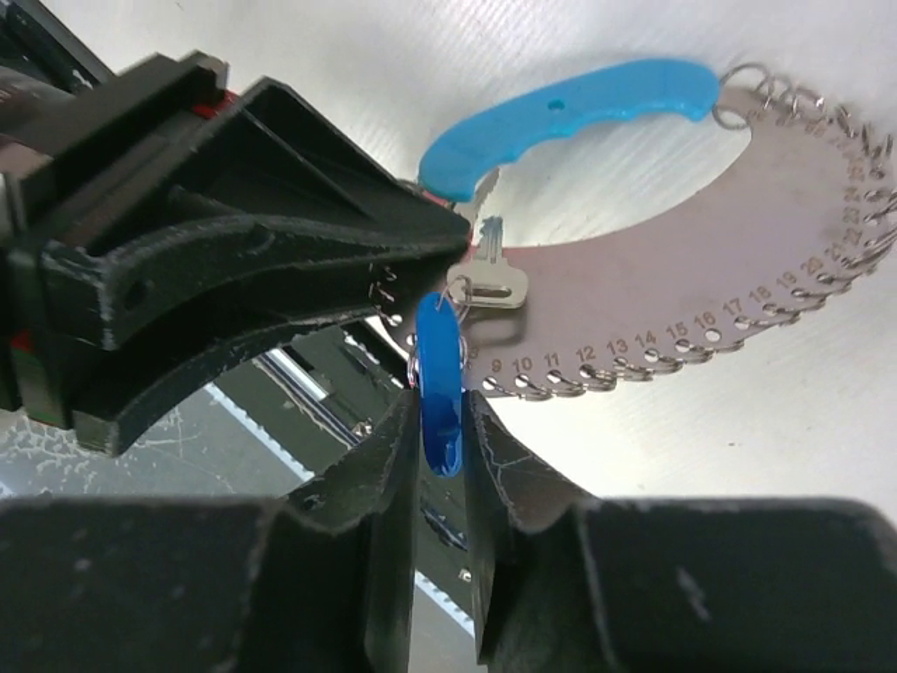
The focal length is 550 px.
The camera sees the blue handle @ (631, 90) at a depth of 20.3 cm.
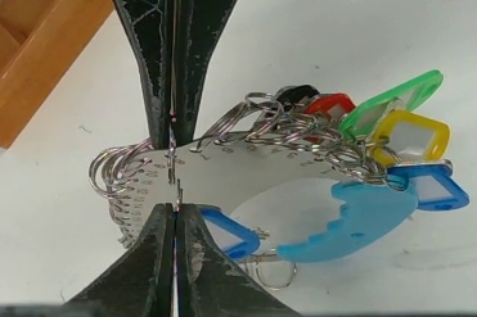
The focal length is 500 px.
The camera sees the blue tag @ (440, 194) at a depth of 18.5 cm.
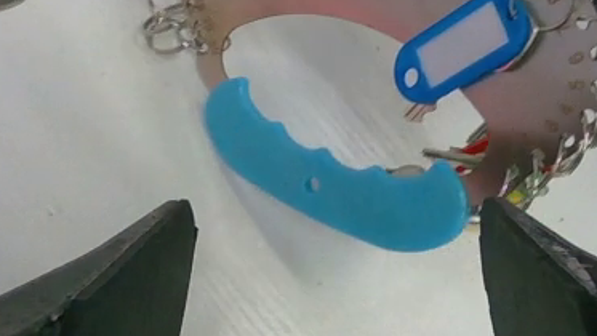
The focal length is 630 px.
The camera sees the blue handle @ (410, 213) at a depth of 20.4 cm.
